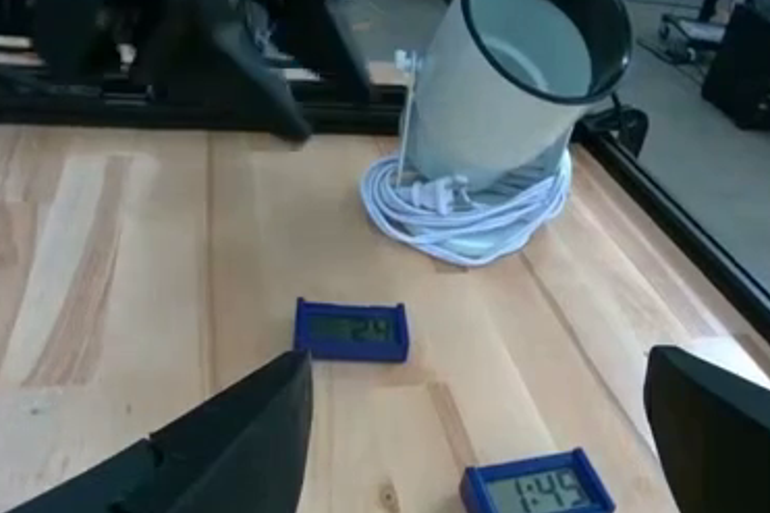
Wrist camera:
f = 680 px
To keep the small blue clock at (534, 501) in view, which half of the photo should you cover, the right or left? Format: JSON
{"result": "left"}

Going by the picture, should the small blue clock at (534, 501) be shifted right or left to make it more off-centre? Format: JSON
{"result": "right"}

